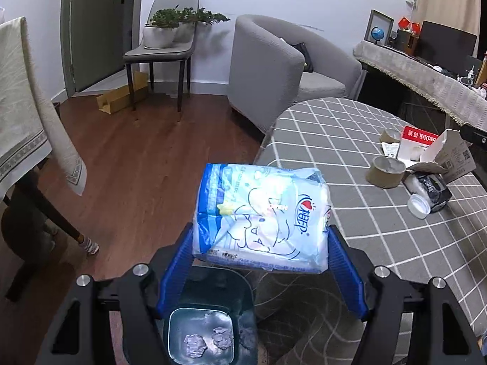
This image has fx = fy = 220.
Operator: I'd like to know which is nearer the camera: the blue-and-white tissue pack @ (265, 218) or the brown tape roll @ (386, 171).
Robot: the blue-and-white tissue pack
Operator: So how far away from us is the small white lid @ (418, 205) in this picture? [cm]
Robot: 19.8 cm
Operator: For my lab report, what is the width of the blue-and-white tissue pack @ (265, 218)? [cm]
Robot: 6.9 cm
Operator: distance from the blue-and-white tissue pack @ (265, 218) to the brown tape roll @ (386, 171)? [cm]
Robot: 17.3 cm
